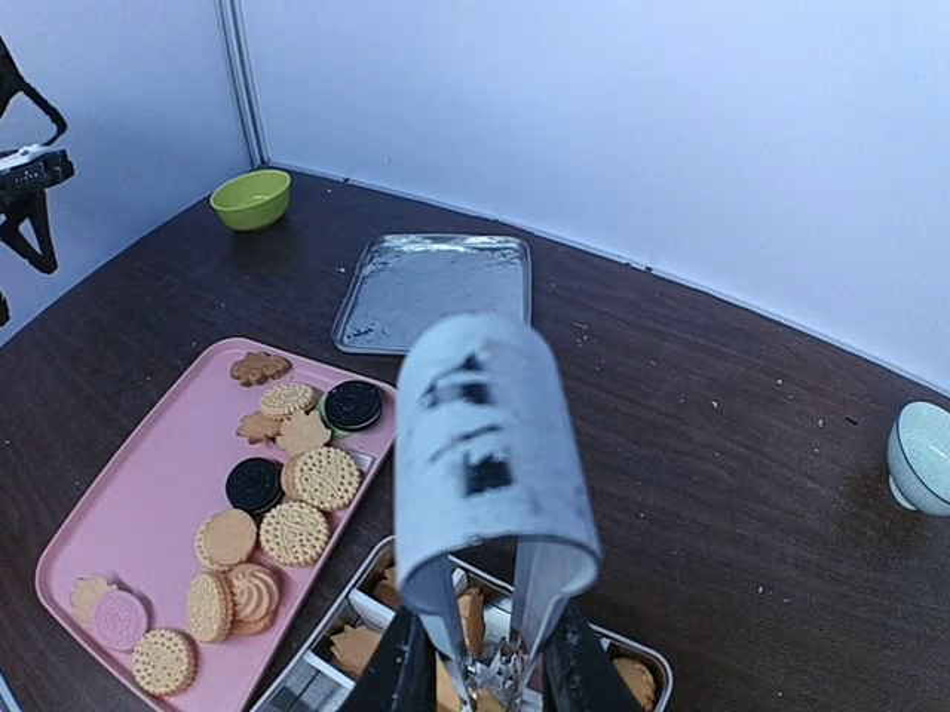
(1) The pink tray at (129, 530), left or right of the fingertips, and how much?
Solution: 11.0 inches to the left
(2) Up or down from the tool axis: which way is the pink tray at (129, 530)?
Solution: down
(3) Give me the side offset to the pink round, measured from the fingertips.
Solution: 9.8 inches to the left
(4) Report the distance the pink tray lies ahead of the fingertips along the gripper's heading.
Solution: 6.5 inches
